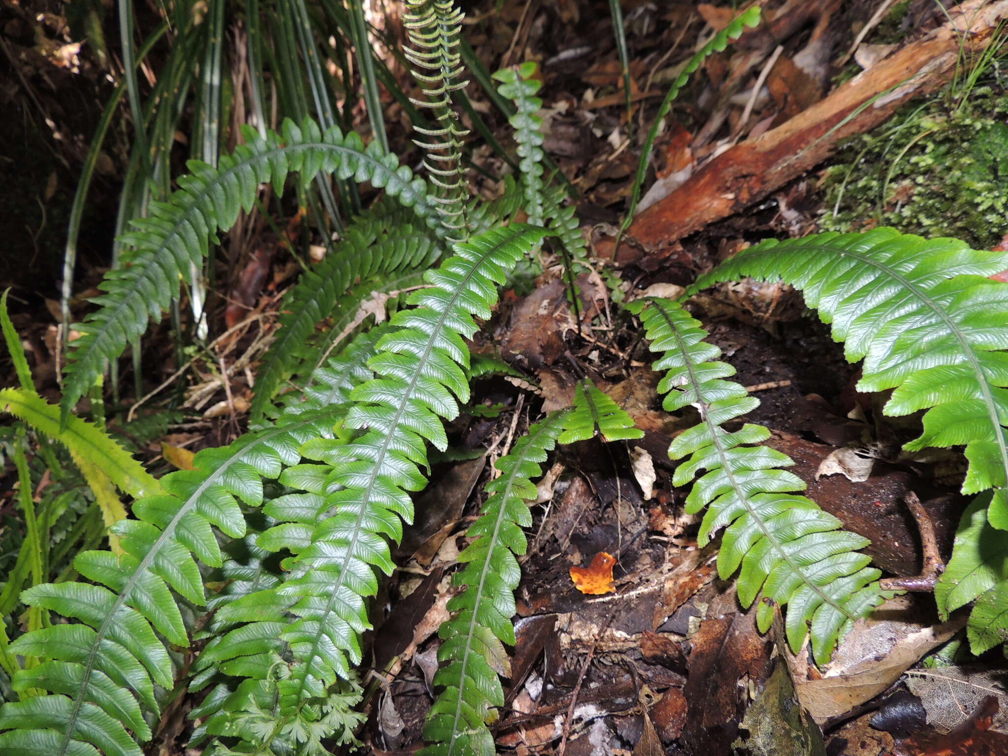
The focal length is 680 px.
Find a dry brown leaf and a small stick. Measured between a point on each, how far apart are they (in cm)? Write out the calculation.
Dry brown leaf: pixel (872, 658), depth ≈ 39.7 cm
Small stick: pixel (926, 549), depth ≈ 41.0 cm
Gap across the image ≈ 7.2 cm
Depth gap = 41.0 - 39.7 = 1.3 cm
Straight-line distance = sqrt(gap across the image^2 + depth gap^2) = sqrt(7.2^2 + 1.3^2) = 7.3 cm
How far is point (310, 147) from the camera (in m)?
0.601
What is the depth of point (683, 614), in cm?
46.2
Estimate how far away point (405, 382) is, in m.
0.444
